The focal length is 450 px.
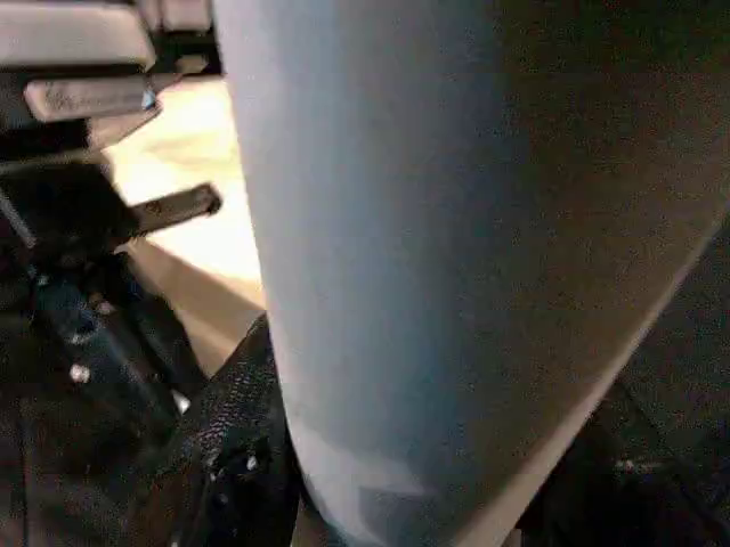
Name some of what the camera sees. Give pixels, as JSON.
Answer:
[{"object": "leg", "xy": [375, 251]}]

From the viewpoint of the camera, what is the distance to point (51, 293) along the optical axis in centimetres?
18.8
